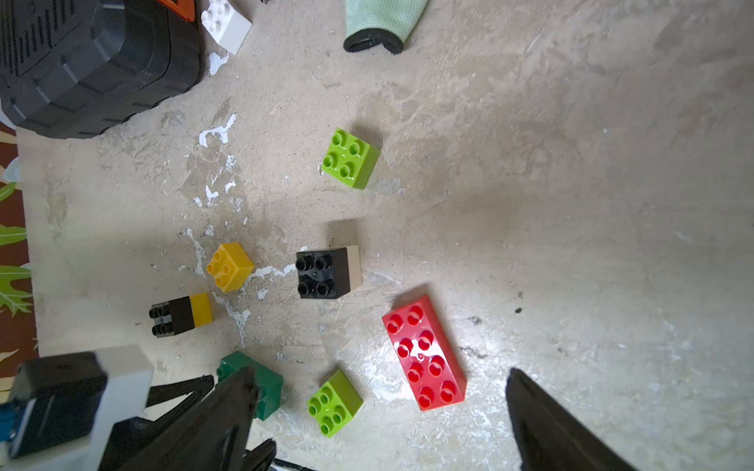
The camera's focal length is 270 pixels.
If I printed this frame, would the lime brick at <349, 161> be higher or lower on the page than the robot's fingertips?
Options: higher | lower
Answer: higher
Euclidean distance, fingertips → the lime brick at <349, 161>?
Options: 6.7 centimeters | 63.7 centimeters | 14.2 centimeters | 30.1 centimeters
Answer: 14.2 centimeters
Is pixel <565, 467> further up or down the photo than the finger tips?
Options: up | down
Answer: down
